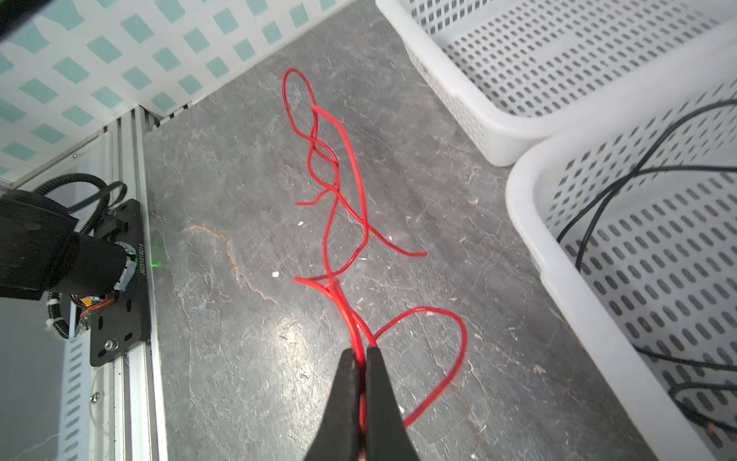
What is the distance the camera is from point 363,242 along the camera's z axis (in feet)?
0.90

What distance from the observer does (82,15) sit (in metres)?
0.36

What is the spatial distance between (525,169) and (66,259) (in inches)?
15.91

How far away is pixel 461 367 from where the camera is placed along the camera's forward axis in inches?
8.47

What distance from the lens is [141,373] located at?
0.934ft

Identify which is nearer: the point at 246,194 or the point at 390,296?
the point at 390,296

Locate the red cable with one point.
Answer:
[332,285]

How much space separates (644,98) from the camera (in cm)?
15.4

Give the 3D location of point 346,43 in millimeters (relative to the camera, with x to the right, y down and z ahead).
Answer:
(-25, -258, 398)

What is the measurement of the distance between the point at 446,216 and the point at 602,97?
0.14 meters

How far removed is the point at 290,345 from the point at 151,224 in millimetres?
271

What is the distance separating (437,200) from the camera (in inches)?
10.74

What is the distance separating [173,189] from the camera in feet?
1.23

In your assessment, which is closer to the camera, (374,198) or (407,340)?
(407,340)

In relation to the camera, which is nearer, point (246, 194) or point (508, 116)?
point (508, 116)

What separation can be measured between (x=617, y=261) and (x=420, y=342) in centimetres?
17.4

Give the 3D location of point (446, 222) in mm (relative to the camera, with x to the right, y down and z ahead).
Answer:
(85, -1, 262)

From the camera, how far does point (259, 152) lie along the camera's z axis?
35.9 centimetres
